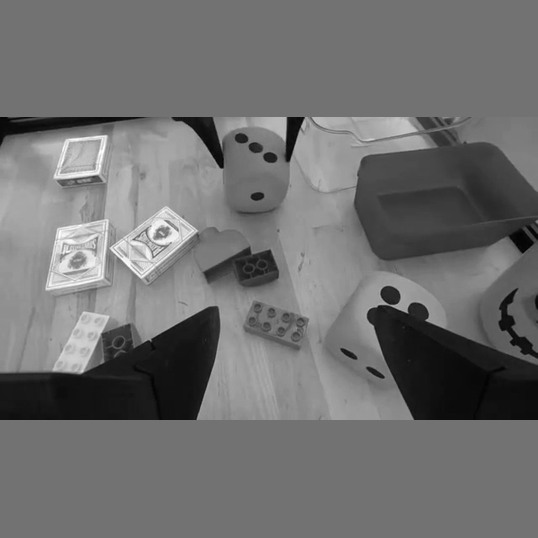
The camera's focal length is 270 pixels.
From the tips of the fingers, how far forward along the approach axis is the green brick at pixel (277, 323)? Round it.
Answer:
Approx. 15 centimetres.
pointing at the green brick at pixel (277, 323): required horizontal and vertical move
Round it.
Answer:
Left 0 centimetres, down 10 centimetres.
